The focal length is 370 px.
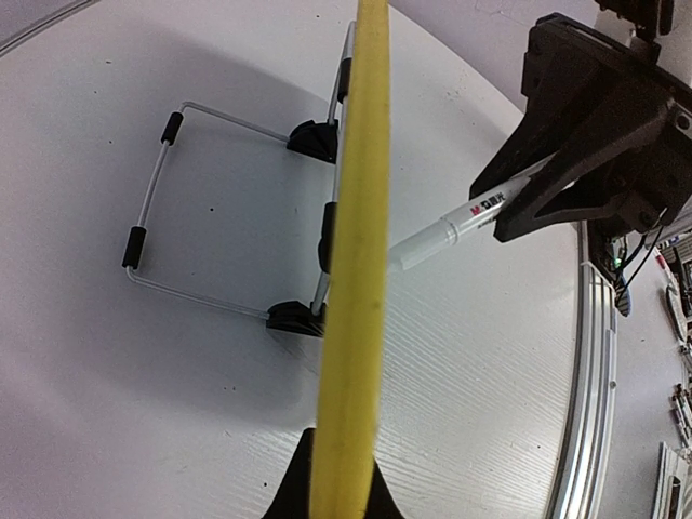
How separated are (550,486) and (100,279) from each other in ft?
1.48

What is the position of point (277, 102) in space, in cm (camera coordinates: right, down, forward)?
(-5.6, -14.2, 32.5)

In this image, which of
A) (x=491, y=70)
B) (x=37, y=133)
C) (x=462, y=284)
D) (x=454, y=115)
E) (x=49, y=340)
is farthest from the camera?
(x=491, y=70)

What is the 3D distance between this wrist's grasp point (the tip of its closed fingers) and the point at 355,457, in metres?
0.05

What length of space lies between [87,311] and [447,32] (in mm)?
673

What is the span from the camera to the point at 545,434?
0.31 metres

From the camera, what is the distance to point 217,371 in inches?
8.46

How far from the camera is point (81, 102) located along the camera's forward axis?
0.777 ft

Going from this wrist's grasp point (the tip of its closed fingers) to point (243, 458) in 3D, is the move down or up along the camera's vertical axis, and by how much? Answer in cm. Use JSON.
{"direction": "down", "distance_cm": 7.6}

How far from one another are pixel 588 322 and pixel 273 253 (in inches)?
16.56

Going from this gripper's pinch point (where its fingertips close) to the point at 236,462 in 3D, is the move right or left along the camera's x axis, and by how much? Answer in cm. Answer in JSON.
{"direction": "left", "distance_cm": 6.2}

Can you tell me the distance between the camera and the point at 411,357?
0.28 metres

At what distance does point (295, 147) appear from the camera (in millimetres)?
306

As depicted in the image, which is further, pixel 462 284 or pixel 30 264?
pixel 462 284

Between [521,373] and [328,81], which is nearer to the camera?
[521,373]

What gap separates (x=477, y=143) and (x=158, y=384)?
45.2 centimetres

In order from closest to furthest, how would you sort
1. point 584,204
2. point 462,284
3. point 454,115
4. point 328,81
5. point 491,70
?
point 584,204, point 462,284, point 328,81, point 454,115, point 491,70

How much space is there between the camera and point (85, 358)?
0.18 metres

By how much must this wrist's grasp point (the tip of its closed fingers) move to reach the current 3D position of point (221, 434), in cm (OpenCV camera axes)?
(-7.1, 5.9, 10.6)

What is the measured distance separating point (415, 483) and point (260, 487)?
12.0 cm

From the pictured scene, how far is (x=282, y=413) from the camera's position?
0.22 metres

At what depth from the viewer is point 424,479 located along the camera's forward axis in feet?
0.80

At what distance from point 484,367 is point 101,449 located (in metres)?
0.31

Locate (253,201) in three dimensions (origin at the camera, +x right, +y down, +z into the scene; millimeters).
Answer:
(-63, -39, 273)

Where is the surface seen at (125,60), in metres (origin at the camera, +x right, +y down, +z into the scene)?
(-0.195, -0.179, 0.271)

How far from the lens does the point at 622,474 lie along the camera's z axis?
33.6cm

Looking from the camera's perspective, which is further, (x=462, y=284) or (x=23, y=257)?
(x=462, y=284)
